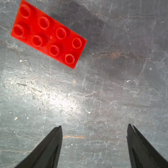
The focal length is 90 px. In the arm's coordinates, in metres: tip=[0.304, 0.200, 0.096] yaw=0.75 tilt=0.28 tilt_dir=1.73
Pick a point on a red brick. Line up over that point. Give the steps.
Red brick: pixel (49, 34)
Where the gripper would land: (88, 99)
Offset right in the picture ≈ -0.045 m
Offset up in the picture ≈ 0.091 m
Picture right, in the arm's axes = (cos(yaw), sin(yaw)) = (cos(0.75), sin(0.75)) = (0.732, 0.682)
Picture up, in the arm's axes = (-sin(yaw), cos(yaw)) = (-0.682, 0.732)
Move = offset right × picture right + offset up × picture up = -0.045 × (0.732, 0.682) + 0.091 × (-0.682, 0.732) = (-0.095, 0.036) m
Target = tip + move = (0.304, 0.200) + (-0.095, 0.036) = (0.209, 0.236) m
Length of the move = √((-0.095)² + 0.036²) = 0.102 m
Lined up already (within 0.02 m)? 0.102 ≥ 0.02, so no
